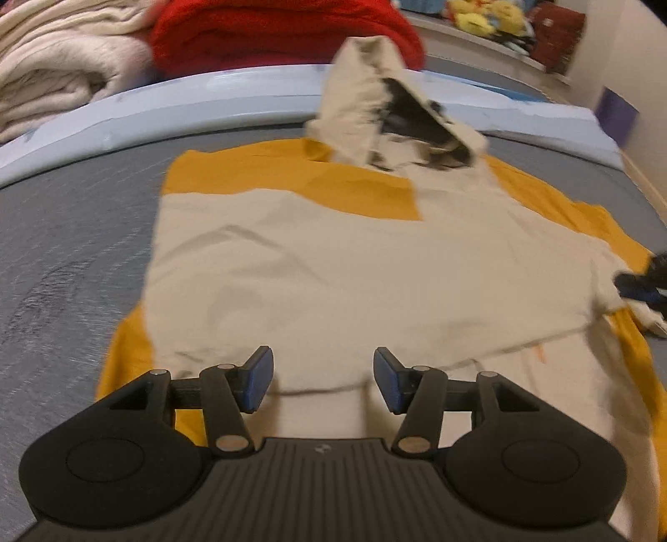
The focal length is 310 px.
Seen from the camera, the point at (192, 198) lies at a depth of 29 cm.
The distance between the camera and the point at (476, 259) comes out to 30 cm.
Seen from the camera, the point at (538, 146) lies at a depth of 55 cm.
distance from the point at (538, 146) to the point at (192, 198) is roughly 73 cm
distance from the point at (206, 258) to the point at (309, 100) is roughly 35 cm
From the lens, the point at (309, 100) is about 45 cm away.
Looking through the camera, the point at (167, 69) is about 47 cm away.
